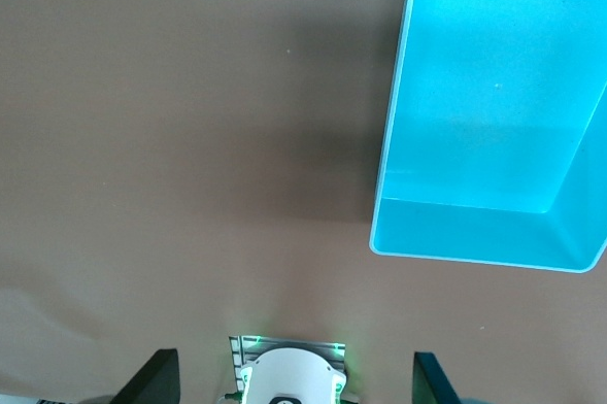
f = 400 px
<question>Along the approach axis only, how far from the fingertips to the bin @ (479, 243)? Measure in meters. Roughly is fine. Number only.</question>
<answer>0.28</answer>
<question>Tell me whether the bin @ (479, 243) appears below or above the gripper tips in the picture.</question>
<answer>above</answer>
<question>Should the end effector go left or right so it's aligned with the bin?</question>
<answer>right</answer>
